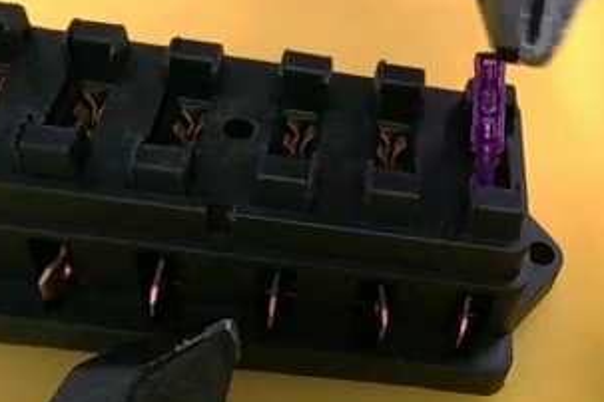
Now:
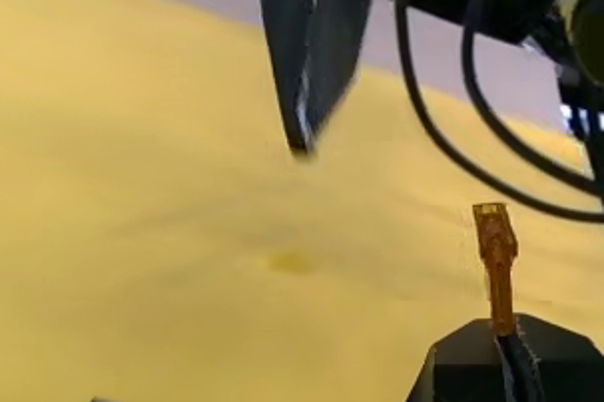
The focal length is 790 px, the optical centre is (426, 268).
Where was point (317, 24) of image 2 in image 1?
moved
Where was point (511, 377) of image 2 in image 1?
on the gripper
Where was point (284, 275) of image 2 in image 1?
out of view
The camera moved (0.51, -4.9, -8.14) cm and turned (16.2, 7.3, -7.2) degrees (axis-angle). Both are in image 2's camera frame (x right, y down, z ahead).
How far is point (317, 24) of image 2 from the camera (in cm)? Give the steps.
Match in image 1: it moved, so can't triangulate
Depth by eye ≈ 11.9 cm
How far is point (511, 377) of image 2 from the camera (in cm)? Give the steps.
Match in image 1: it moves with the camera, so can't triangulate
Depth by eye ≈ 7.9 cm
